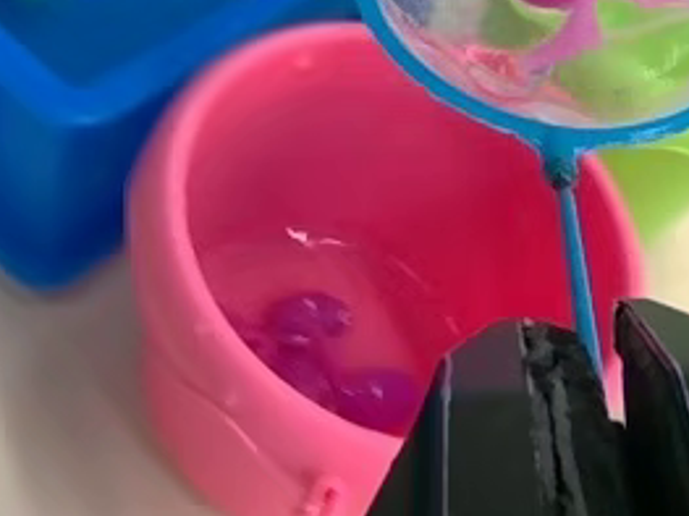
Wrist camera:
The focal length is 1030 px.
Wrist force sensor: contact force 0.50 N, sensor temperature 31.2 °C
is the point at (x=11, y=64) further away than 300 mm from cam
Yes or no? No.
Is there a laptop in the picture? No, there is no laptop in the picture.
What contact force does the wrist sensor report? The wrist sensor reports a contact force of 0.50 N.
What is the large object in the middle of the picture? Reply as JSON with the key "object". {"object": "bucket"}
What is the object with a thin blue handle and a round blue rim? It looks like a small hand net.
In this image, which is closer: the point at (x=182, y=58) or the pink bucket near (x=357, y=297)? The point at (x=182, y=58) and the pink bucket near (x=357, y=297) differ in depth, and the closer of them is the point at (x=182, y=58).
